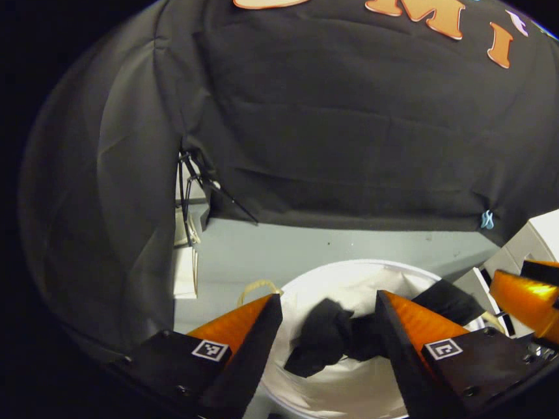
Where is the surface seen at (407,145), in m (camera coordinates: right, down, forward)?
(0.422, -0.253, 0.575)

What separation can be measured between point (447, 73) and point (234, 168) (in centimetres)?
85.3

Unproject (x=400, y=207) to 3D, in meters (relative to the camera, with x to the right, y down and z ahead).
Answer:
(0.536, -0.007, 0.816)

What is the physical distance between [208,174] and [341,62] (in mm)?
640

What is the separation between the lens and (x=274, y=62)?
1.510ft

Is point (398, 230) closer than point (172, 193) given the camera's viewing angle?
No

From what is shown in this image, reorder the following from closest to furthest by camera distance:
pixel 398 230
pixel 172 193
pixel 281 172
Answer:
pixel 172 193 → pixel 281 172 → pixel 398 230

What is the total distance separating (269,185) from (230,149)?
234mm

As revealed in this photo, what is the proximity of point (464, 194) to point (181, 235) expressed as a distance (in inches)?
50.53

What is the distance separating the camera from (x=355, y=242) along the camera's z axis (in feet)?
2.943

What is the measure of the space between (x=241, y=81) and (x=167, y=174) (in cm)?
40.6

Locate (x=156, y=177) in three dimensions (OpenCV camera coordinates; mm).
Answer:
(-411, -111, 592)

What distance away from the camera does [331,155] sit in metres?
0.676

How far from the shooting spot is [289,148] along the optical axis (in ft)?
2.279

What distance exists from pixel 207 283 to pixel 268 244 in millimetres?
328

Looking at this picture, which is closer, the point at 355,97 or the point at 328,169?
the point at 355,97

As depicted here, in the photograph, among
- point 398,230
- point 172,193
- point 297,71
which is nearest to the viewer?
point 297,71

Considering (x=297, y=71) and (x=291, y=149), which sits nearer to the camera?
(x=297, y=71)

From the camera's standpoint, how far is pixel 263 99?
56.9 centimetres

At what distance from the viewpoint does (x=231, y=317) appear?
0.105 m

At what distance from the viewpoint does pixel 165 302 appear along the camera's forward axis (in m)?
0.600

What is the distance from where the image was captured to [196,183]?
937 mm

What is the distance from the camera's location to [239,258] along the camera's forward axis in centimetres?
84.4
